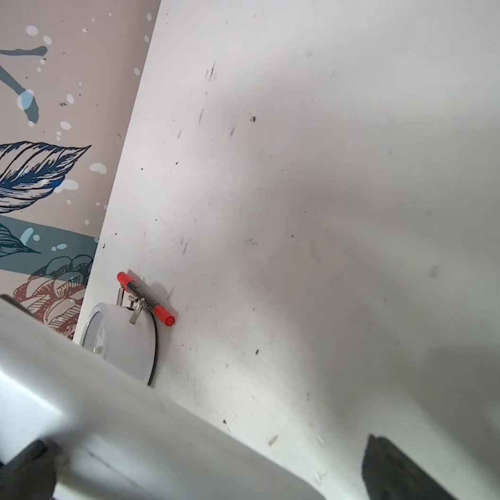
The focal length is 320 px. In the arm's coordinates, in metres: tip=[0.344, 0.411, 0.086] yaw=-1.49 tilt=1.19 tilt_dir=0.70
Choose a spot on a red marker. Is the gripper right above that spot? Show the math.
Red marker: at (125, 279)
Where the gripper would land: (207, 453)
Gap right in the image ≈ -0.238 m
Gap up in the image ≈ 0.141 m
Image right, in the arm's axes = (cos(yaw), sin(yaw)) = (cos(-1.49), sin(-1.49)) = (0.081, -0.997)
Image up, in the arm's axes = (-sin(yaw), cos(yaw)) = (0.997, 0.081)
Move = gap right × image right + gap up × image up = -0.238 × (0.081, -0.997) + 0.141 × (0.997, 0.081) = (0.121, 0.249) m
Goal = tip + move = (0.344, 0.411) + (0.121, 0.249) = (0.465, 0.660) m
Length of the move = √(0.121² + 0.249²) = 0.277 m
Lined up (within 0.02 m)? 0.277 ≥ 0.02, so no
